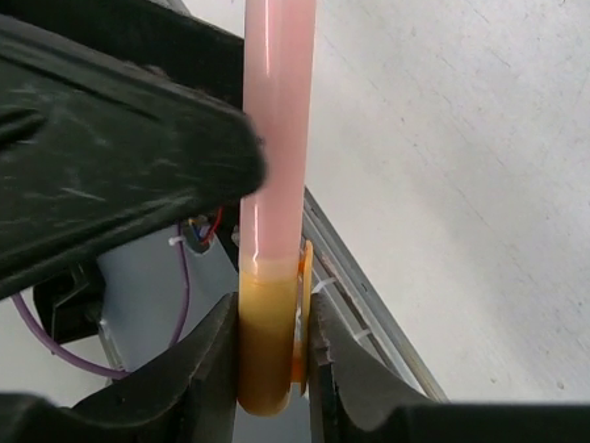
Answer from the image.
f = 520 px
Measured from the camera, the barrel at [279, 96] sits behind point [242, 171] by 2 centimetres.
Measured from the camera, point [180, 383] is 8 centimetres away.
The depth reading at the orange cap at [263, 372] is 12 centimetres.
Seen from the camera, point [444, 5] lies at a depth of 27 centimetres.
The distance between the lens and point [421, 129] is 29 centimetres.
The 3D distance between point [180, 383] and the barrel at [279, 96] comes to 6 centimetres.
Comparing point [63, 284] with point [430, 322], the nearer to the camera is point [430, 322].
